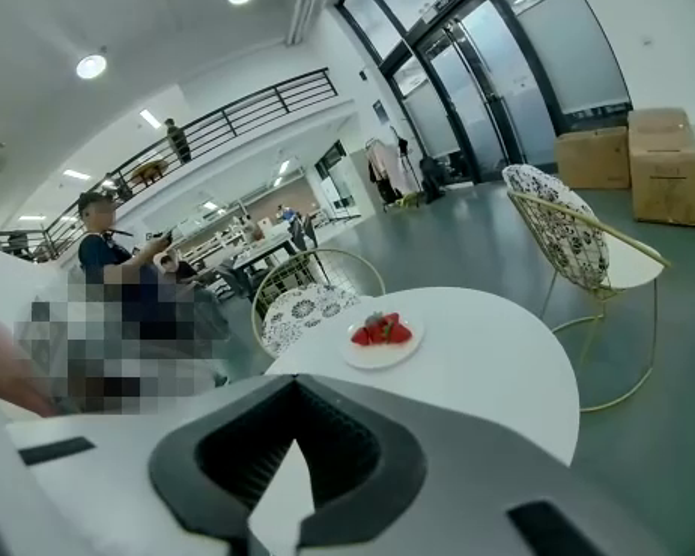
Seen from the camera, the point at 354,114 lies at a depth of 446.6 centimeters.
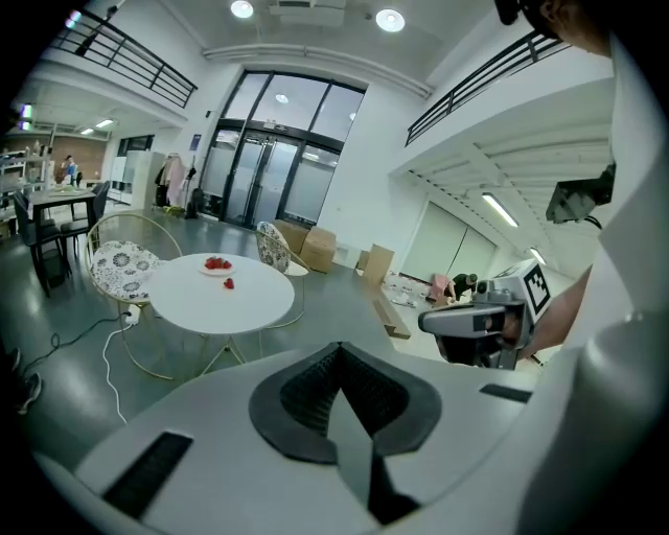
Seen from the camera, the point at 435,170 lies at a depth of 259.0 centimeters.
